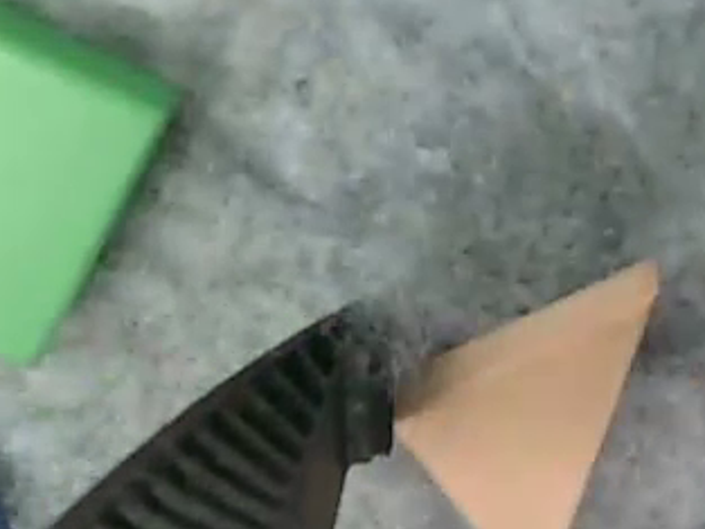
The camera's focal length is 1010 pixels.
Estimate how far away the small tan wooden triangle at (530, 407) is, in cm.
12.2
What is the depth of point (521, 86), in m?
0.110
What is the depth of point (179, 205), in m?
0.116
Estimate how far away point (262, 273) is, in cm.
12.0
